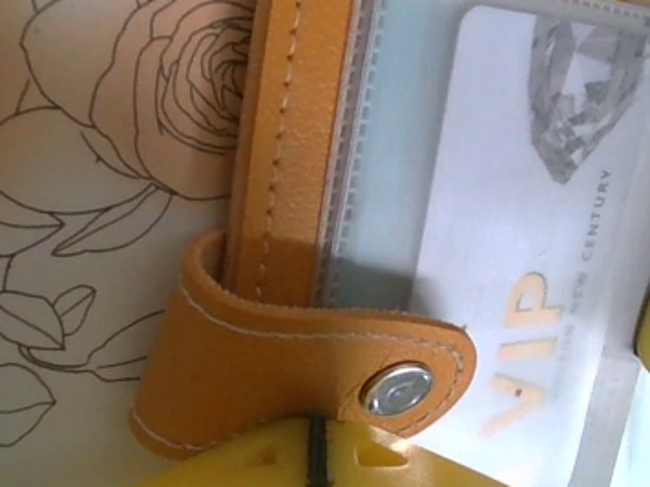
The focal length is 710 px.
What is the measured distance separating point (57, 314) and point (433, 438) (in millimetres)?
57

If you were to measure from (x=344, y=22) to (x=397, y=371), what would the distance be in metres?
0.04

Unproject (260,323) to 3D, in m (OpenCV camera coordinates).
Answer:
(-0.007, 0.008, 0.077)

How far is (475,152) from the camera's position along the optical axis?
9.2cm

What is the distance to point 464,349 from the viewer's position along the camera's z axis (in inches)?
3.69

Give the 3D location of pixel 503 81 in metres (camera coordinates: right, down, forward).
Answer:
(0.023, -0.021, 0.091)

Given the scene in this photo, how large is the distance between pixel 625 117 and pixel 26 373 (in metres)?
0.09

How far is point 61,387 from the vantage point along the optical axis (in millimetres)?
81

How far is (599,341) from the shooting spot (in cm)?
12.0

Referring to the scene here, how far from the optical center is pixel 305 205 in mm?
83

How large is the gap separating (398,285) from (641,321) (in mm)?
56

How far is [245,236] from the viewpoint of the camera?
3.19 inches

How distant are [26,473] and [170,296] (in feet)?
0.08

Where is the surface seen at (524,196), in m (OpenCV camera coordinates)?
(0.028, -0.007, 0.099)

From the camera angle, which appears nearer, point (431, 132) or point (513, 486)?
point (431, 132)

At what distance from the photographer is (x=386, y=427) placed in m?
0.10

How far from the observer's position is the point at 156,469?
0.09 m

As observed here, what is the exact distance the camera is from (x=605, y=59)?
0.325 ft

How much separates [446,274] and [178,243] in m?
0.04

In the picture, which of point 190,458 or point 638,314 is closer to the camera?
point 190,458

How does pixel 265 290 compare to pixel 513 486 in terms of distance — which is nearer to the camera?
pixel 265 290
